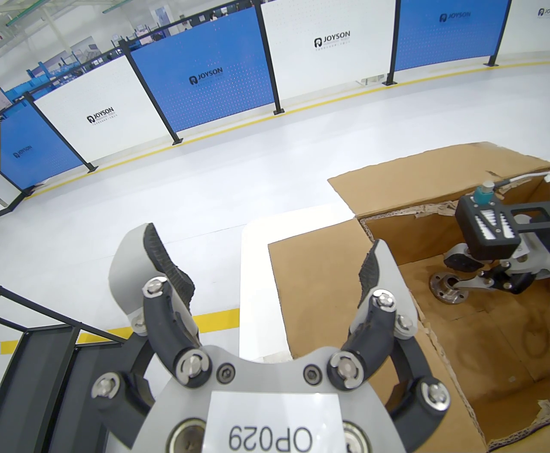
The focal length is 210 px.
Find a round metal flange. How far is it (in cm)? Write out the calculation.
Location: (441, 282)
Endpoints: (438, 272), (457, 303)
Apparent size = sqrt((457 - 438)^2 + (303 - 272)^2) = 36 px
Real size ≈ 5.4 cm
Depth = focal length * real size / apparent size = 210 * 5.4 / 36 = 31.5 cm
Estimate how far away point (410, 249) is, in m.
0.337
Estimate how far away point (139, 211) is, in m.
1.906
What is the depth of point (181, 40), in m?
2.060
